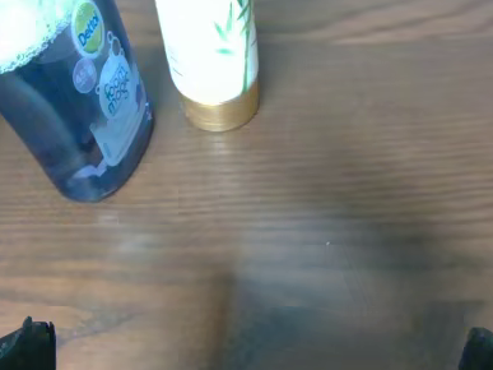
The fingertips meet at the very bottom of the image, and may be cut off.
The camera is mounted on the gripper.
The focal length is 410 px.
- tool-frame planar fingertip move to the bottle at pixel <204, 7>: 0.02 m left, 0.08 m up
- forward reach from the jaw tips to the bottle at pixel <204, 7>: 0.12 m
